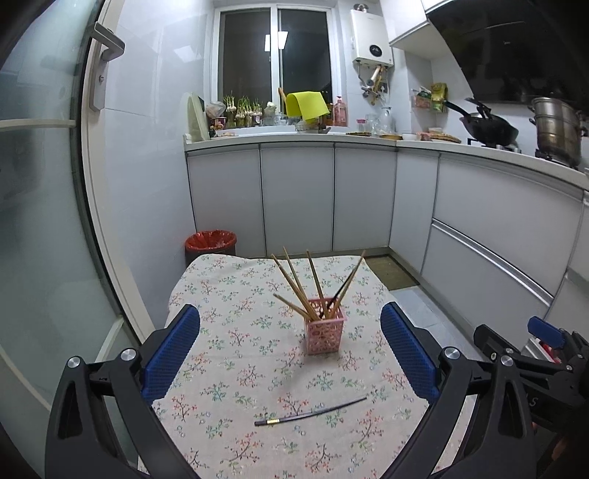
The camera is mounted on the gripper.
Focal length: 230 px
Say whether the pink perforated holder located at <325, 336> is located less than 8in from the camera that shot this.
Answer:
No.
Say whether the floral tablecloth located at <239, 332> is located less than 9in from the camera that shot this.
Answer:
No.
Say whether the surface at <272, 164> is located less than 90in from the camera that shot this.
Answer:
Yes.
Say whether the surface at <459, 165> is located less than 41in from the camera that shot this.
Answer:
Yes.
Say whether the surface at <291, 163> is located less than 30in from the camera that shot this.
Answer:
No.
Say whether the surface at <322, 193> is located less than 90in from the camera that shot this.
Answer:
Yes.
